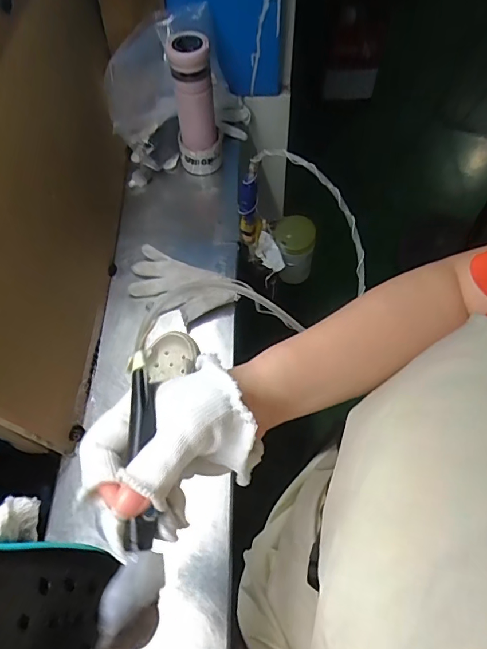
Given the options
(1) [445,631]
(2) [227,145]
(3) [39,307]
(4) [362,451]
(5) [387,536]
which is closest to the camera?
(1) [445,631]

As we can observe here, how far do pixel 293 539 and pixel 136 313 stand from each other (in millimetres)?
462

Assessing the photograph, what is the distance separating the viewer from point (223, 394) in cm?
26.8

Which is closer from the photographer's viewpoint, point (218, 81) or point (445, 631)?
point (445, 631)

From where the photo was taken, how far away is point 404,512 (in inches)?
8.55

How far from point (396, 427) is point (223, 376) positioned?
4.07 inches

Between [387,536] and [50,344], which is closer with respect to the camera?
[387,536]

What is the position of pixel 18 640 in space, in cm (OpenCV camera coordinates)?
(-10.6, 14.9, 21.0)

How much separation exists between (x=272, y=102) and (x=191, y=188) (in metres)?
0.303

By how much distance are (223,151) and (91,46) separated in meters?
0.306

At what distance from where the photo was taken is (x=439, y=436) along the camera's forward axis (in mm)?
219

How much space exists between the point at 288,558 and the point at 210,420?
7.61 inches

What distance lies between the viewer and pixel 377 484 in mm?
238

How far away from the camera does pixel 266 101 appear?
3.314 feet

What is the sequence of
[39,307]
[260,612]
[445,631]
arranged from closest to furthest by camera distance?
[445,631] < [260,612] < [39,307]

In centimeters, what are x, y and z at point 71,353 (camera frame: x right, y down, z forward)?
(-24.7, 4.2, 64.2)

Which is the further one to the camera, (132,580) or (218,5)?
(218,5)

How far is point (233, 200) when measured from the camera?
2.902 ft

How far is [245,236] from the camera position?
0.801m

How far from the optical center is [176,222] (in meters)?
0.851

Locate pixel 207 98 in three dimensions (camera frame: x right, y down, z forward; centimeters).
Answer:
(-6.2, -38.9, 76.7)

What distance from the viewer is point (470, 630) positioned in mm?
164

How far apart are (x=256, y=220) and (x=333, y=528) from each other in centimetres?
62.1
